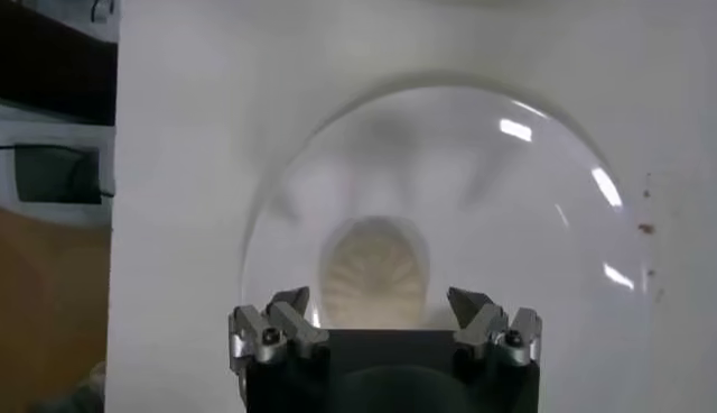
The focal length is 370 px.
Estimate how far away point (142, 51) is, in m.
0.289
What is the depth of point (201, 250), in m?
0.289
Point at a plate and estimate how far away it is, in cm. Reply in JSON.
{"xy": [493, 213], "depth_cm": 30.0}
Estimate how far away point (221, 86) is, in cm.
29.2
